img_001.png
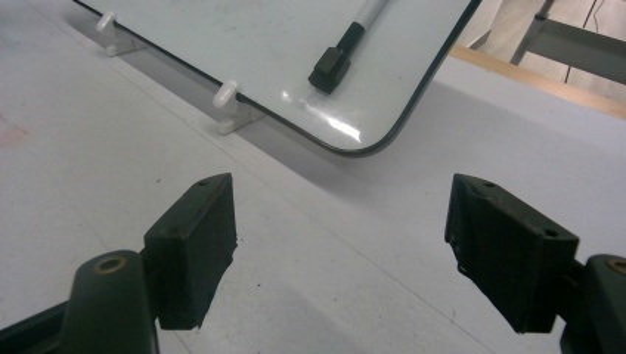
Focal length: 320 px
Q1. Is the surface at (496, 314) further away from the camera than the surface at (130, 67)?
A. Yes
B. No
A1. B.

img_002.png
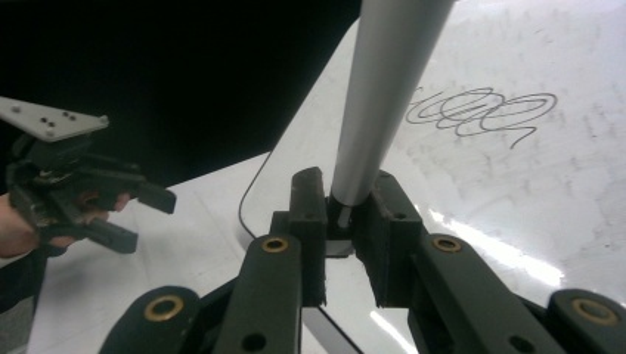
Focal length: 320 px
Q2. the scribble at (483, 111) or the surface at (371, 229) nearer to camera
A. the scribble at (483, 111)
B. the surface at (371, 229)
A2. B.

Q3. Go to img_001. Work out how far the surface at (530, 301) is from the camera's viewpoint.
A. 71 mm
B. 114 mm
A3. A.

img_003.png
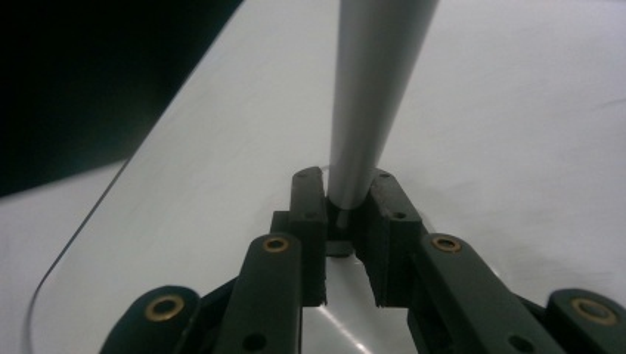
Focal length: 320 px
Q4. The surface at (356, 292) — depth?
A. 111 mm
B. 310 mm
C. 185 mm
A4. A.

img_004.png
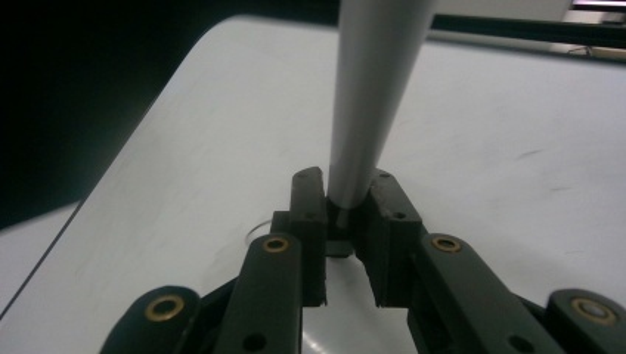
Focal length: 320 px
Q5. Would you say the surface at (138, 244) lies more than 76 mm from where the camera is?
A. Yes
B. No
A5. A.

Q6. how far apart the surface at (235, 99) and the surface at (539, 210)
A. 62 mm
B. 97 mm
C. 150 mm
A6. C.

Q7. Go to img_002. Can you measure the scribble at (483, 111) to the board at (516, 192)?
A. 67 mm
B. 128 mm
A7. A.

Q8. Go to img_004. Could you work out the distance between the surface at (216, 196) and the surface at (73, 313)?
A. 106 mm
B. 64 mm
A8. A.

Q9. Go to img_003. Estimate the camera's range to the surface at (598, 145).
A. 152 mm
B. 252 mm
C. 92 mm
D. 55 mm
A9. C.

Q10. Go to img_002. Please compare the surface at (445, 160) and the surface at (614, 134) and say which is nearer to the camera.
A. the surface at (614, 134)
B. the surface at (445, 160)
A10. A.

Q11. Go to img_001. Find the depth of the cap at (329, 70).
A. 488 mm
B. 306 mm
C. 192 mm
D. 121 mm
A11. C.

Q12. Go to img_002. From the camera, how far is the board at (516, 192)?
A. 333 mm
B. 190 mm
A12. B.

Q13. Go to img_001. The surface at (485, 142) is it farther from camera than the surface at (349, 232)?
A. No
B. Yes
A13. B.

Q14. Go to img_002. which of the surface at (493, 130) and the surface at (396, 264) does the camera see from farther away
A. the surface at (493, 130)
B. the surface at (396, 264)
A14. A.

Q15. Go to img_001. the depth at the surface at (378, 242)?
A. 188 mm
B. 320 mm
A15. A.

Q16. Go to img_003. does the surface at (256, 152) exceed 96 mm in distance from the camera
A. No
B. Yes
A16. B.

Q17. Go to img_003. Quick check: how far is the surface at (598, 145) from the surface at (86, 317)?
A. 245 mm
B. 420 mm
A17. A.

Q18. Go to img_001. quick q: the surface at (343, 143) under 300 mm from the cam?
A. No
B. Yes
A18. B.

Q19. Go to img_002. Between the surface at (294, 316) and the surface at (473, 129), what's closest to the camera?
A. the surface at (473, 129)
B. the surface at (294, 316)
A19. B.

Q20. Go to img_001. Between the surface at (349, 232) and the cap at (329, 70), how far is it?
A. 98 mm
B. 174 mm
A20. A.

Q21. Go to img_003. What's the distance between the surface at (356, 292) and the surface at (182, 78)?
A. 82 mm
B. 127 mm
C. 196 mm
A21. C.

